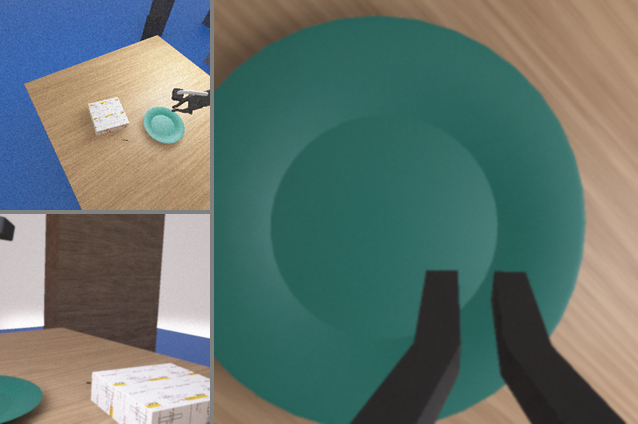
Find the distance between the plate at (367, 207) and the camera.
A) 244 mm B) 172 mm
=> A
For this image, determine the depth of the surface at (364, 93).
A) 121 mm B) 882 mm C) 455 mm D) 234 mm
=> D
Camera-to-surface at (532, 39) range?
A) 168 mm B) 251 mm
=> B
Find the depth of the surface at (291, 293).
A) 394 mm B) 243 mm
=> B
